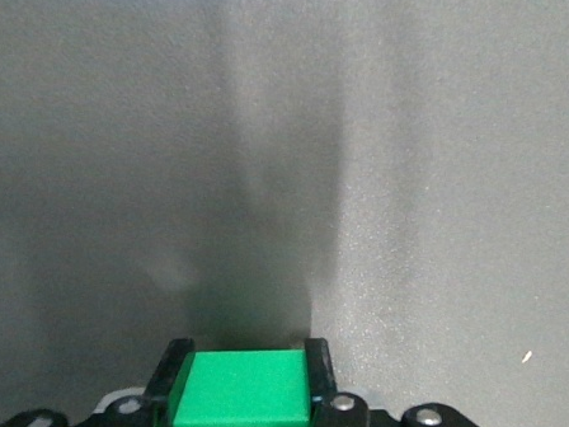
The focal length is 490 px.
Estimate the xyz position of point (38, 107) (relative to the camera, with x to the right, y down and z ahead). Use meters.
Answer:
(-0.070, -0.030, 0.139)

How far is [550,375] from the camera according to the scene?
19.2cm

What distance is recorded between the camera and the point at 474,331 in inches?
7.14

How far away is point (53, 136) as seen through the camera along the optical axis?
5.60 inches

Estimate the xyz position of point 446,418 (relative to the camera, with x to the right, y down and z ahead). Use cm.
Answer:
(3.6, 4.5, 10.9)

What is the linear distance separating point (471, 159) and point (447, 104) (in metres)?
0.020

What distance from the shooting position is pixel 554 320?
0.184m

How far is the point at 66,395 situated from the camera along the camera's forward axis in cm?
17.1

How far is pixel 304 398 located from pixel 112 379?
7.7 cm

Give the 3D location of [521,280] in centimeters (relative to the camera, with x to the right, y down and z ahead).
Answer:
(8.5, 2.4, 17.6)

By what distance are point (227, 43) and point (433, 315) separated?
116mm

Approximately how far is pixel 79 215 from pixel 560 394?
192 mm

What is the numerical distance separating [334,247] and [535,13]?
9.4 cm

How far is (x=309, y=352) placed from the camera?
0.490 feet

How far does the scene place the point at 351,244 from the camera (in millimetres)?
165

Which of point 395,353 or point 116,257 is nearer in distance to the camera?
point 116,257

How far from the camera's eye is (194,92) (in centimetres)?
14.3

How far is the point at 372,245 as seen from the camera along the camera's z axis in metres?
0.166

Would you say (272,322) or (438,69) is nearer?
(438,69)

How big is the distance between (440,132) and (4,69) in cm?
13.0
